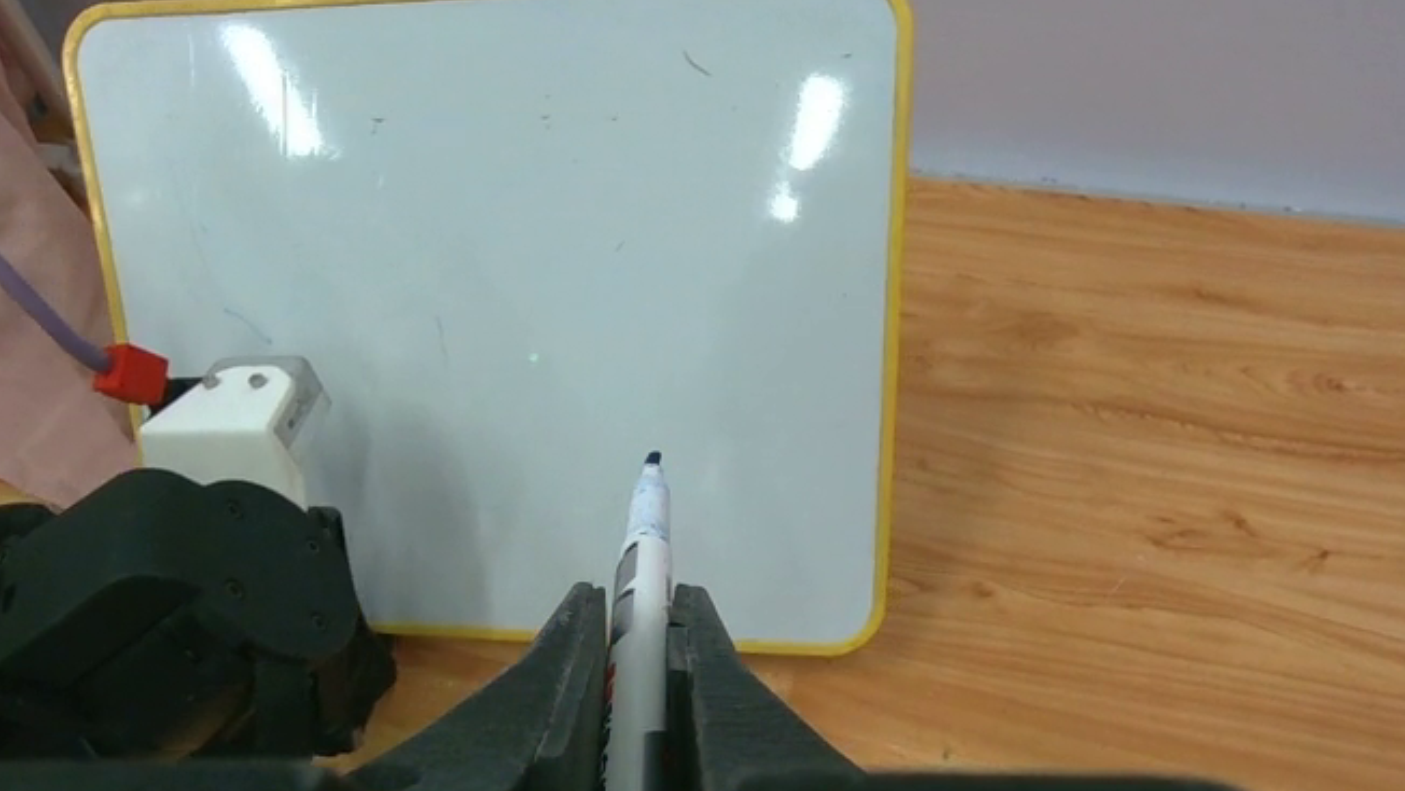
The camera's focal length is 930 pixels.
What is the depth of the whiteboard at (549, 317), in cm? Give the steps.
Actual size ~ 33.6 cm
Edge pixels: (118, 323), (894, 313)
Apparent size = sqrt((894 - 118)**2 + (323 - 313)**2) = 776 px
Depth = focal length * actual size / apparent size = 930 * 33.6 / 776 = 40.3 cm
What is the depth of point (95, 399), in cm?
57.4
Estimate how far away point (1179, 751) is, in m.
0.40
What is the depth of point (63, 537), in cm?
23.2
